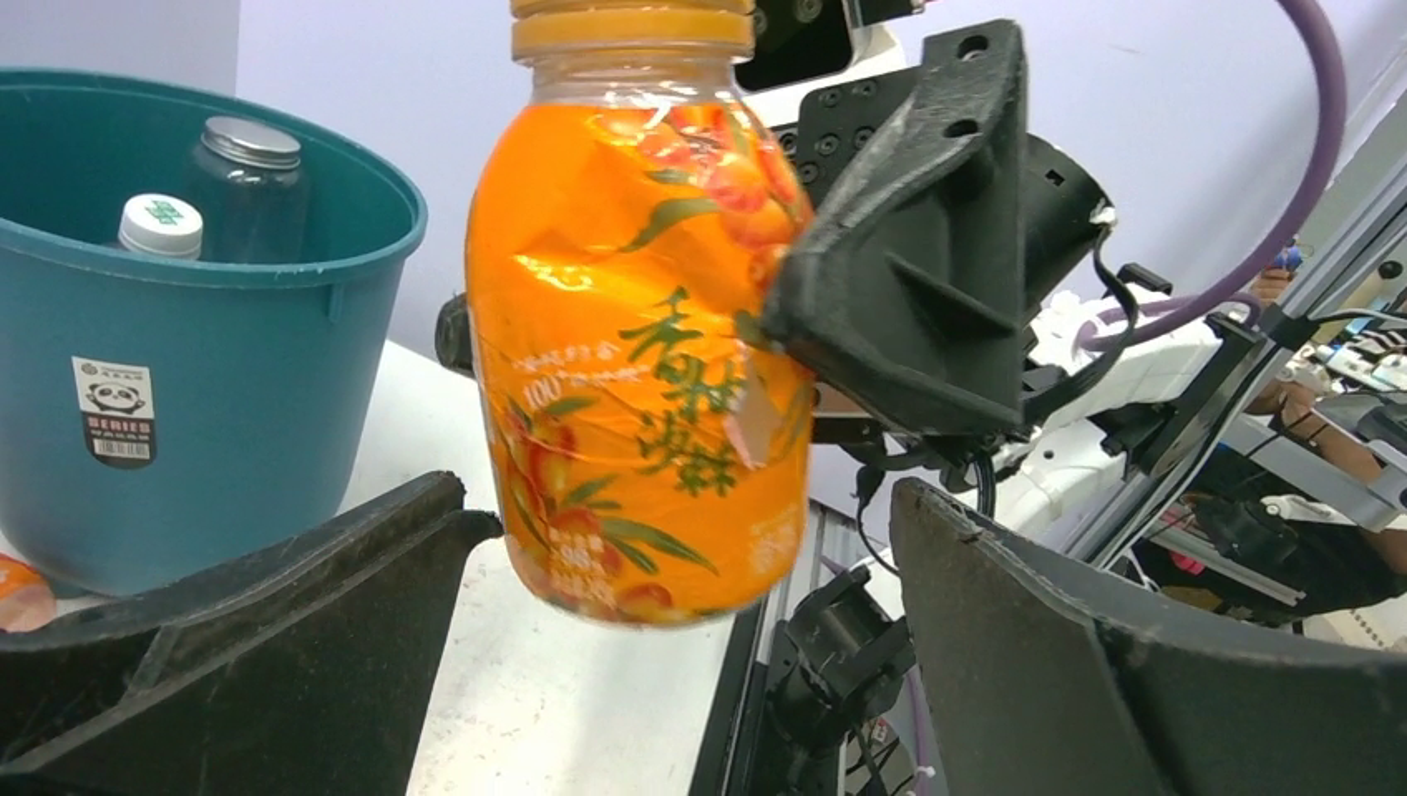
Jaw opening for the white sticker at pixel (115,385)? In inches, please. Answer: About 1.3 inches across.
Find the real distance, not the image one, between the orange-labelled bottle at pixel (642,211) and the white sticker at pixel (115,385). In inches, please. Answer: It's about 14.1 inches.
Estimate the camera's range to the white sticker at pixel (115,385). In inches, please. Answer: 13.4 inches, roughly.
